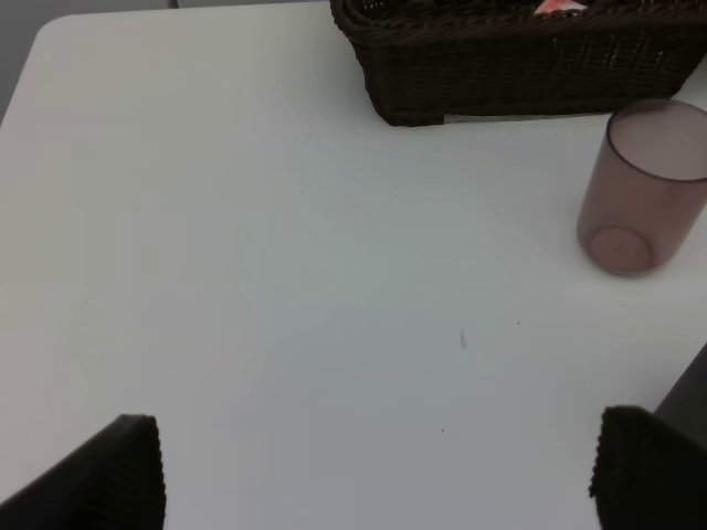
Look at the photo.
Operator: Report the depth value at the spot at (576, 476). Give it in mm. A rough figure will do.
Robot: 376 mm
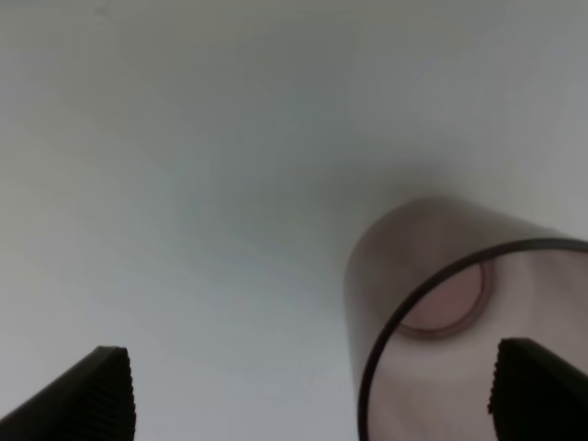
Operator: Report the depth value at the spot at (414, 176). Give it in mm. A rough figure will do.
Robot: 202 mm
